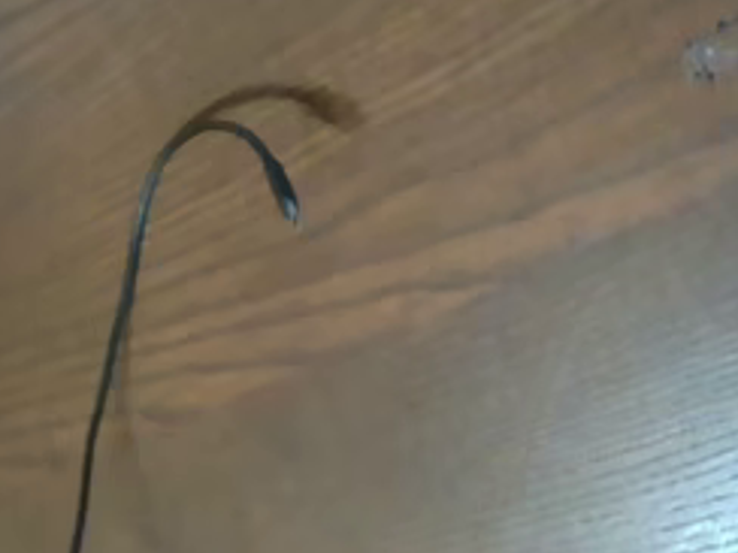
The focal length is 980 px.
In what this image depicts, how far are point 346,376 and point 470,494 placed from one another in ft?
0.240

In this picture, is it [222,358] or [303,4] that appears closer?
[303,4]

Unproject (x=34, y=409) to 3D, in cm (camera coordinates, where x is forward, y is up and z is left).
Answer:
(53.3, -7.2, 18.1)

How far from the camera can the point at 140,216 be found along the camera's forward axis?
470 mm

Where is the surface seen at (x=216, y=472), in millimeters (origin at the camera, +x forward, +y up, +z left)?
(476, -95, 74)

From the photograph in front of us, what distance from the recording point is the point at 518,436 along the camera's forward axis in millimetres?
393

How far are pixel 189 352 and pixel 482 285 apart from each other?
6.18 inches

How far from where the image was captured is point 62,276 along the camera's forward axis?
504 mm

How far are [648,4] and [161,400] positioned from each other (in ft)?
0.955

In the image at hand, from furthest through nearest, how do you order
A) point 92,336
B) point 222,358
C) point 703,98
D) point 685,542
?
point 92,336, point 222,358, point 685,542, point 703,98

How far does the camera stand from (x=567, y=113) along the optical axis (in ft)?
1.183

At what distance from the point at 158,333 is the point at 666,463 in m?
0.245

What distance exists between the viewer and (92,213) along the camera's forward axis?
1.593ft

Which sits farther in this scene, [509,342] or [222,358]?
[222,358]

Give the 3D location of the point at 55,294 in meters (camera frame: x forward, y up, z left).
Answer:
(0.508, -0.009, 0.161)

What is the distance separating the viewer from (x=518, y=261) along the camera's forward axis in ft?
1.247

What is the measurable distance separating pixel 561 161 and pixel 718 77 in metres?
0.063

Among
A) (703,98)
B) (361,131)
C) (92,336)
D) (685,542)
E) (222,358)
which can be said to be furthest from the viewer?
(92,336)

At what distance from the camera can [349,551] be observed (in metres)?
0.445

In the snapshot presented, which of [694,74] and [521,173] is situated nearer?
[694,74]

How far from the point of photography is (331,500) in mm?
444

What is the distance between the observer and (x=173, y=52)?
44.4 cm

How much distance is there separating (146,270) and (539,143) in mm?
207
